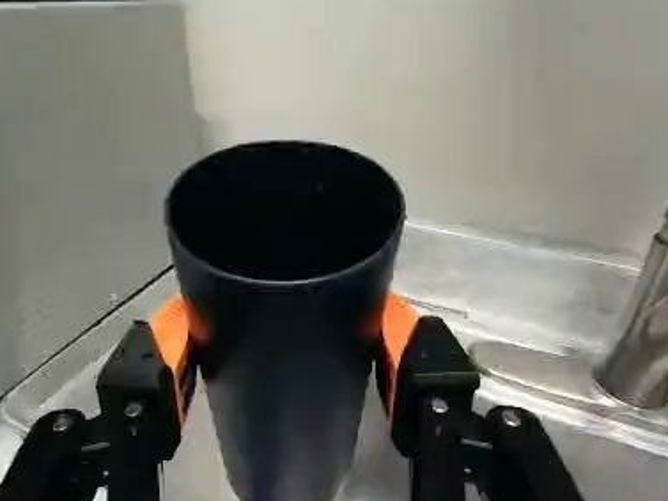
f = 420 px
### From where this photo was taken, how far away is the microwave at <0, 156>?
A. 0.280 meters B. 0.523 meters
A. 0.280 meters

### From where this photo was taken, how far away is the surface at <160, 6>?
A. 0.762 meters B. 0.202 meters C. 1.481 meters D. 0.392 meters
D. 0.392 meters

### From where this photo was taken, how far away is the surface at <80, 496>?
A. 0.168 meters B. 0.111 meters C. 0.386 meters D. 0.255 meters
B. 0.111 meters

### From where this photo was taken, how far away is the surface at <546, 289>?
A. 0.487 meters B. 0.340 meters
A. 0.487 meters

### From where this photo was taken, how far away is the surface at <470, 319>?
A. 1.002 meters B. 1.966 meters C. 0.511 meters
C. 0.511 meters

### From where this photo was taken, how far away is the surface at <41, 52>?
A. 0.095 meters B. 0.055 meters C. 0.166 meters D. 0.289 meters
D. 0.289 meters

